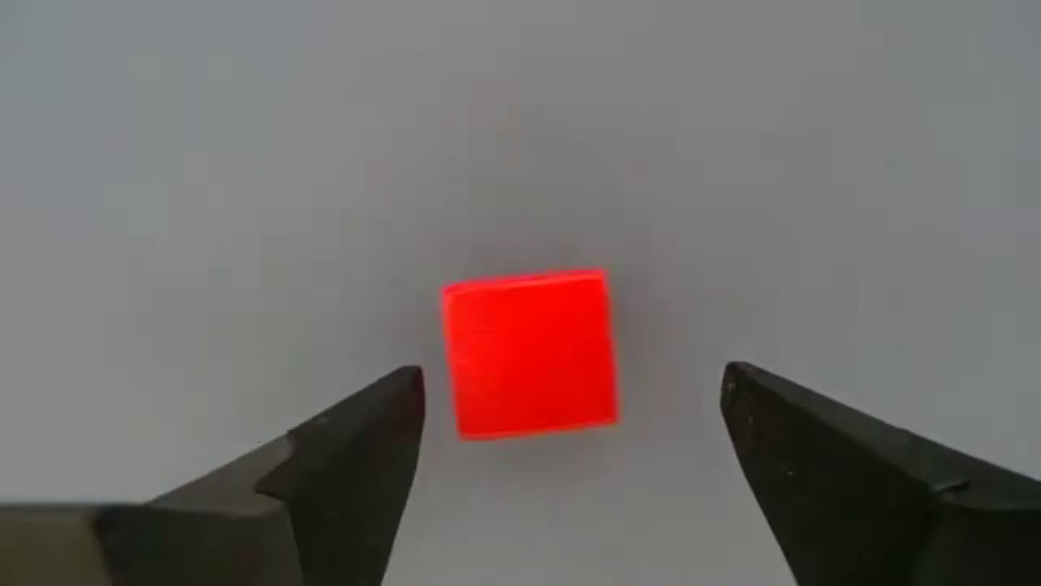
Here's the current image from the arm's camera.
The real-world width of the red cube block is close to 0.031 m.
Along the camera's viewing axis, the red cube block is 0.101 m out.
